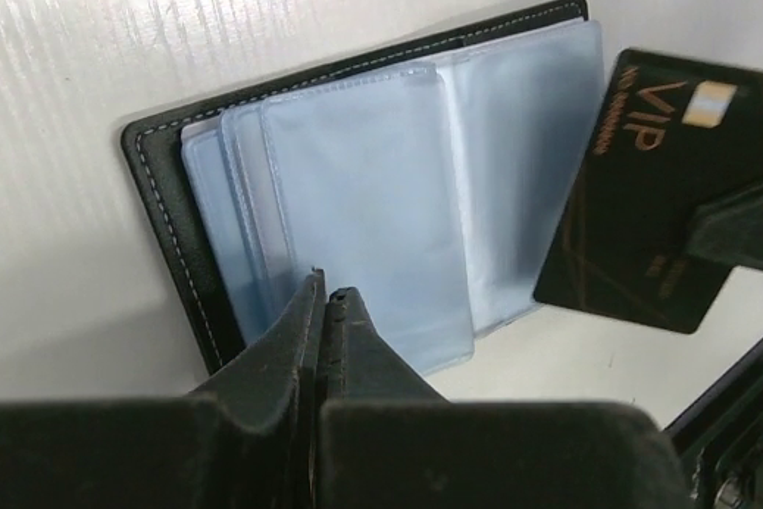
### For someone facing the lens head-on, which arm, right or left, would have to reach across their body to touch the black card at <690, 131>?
Right

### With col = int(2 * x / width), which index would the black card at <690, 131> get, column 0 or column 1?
Column 1

